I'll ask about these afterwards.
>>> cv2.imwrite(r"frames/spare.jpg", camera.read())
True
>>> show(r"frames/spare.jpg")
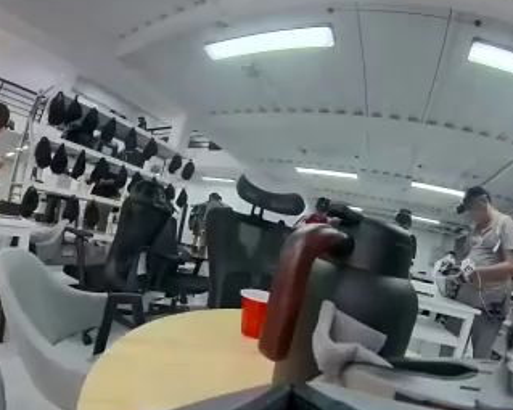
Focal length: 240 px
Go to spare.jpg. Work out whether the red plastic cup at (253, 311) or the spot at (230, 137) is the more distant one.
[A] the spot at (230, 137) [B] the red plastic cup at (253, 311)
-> A
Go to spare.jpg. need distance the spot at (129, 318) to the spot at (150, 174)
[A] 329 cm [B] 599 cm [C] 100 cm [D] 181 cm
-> D
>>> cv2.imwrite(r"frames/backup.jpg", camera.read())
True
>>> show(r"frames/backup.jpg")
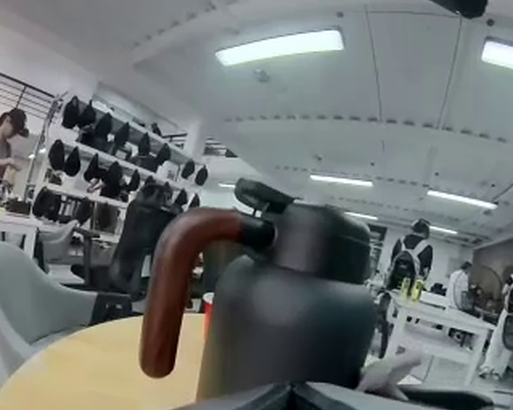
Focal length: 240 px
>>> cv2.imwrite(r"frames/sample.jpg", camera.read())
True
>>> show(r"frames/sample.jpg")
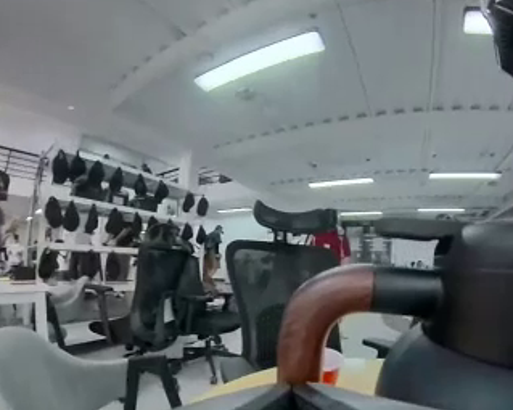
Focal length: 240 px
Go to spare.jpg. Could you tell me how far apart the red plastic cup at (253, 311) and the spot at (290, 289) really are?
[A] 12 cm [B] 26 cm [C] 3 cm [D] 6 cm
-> B
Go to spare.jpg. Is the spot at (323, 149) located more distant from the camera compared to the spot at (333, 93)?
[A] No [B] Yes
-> B
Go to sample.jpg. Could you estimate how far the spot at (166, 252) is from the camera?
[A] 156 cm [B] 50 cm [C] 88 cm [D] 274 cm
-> A
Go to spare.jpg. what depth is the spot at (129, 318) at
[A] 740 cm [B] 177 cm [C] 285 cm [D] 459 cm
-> B
